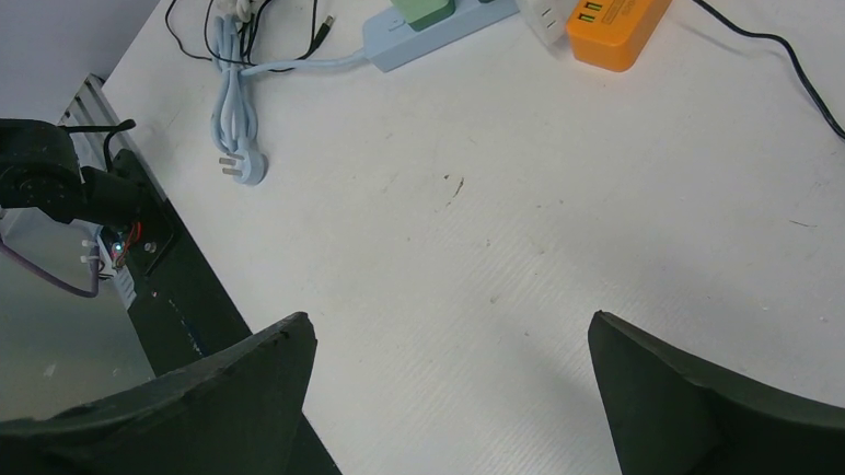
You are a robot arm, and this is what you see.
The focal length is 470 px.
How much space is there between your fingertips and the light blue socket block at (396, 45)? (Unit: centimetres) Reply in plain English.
Close to 33.5 cm.
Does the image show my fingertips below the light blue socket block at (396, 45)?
Yes.
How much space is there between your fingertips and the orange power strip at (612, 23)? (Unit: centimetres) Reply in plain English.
Close to 26.4 cm.
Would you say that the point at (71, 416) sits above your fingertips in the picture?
No.
